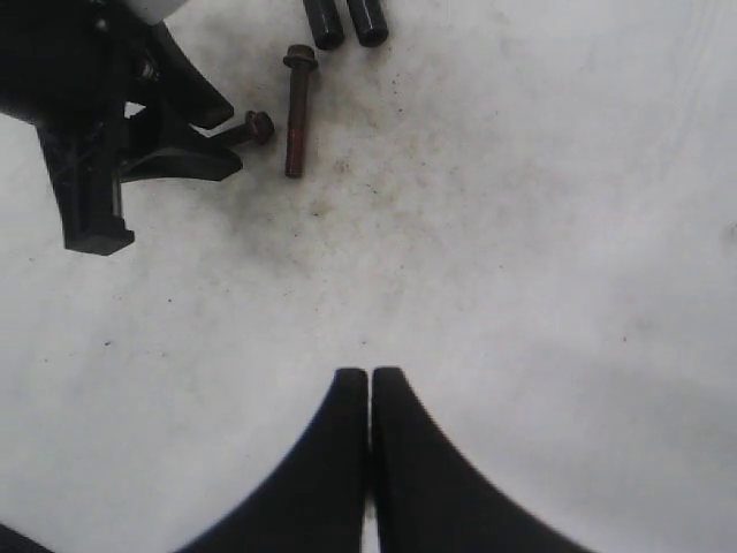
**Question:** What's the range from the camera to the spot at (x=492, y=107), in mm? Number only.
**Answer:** 307

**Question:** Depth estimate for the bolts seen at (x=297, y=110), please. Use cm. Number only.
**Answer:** 32.2

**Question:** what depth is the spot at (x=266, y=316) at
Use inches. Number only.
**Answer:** 12.7

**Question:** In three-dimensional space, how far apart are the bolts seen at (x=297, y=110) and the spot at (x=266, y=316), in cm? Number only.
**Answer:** 11.9

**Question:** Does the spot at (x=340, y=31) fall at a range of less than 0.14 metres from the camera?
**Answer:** No

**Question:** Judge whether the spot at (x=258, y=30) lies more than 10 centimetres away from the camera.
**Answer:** Yes

